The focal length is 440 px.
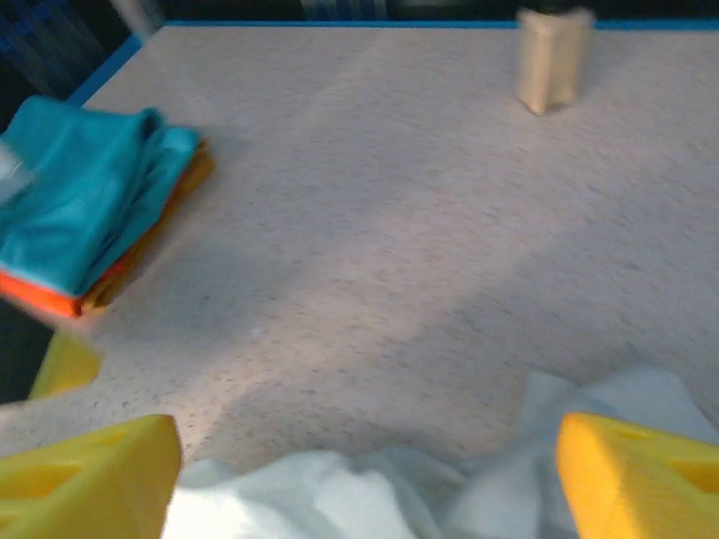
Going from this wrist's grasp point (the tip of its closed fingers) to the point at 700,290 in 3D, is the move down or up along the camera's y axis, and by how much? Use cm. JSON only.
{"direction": "up", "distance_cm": 2.4}

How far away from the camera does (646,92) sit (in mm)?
389

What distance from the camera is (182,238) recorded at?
1.409ft

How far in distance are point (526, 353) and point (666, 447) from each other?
0.228 meters

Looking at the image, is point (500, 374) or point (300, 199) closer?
point (500, 374)

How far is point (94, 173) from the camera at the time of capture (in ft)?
1.317

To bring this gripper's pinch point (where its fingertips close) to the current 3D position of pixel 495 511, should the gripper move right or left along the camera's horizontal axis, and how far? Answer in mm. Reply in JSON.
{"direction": "right", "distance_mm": 64}

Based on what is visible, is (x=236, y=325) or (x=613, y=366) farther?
(x=236, y=325)

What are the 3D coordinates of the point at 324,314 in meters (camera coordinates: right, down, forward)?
(-0.029, 0.032, 0.345)

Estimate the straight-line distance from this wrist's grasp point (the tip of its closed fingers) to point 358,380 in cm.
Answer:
22.1

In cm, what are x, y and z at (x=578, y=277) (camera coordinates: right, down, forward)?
(15.4, 0.3, 31.2)

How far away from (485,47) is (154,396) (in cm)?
47.5

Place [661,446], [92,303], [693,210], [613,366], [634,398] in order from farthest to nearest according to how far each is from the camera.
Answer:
[92,303] > [693,210] > [613,366] > [634,398] > [661,446]

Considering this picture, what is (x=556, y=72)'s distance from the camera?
0.370m

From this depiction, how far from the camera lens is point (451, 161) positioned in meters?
0.400

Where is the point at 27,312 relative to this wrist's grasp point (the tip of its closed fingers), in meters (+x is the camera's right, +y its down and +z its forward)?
(-0.148, -0.018, 0.098)

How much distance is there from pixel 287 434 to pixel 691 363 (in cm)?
26.1

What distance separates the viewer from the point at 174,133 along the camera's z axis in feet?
1.372

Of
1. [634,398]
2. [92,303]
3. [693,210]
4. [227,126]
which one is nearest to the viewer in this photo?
[634,398]

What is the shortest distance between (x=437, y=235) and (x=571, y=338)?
12.8 cm

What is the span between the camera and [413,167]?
0.407m

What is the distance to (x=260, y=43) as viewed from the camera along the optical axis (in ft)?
1.971

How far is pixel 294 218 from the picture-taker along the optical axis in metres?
0.408

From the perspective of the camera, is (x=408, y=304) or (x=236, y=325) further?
(x=236, y=325)

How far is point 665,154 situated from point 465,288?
19.9 cm

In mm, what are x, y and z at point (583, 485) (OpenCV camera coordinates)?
(43, 40, 83)

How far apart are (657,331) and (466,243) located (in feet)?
0.465
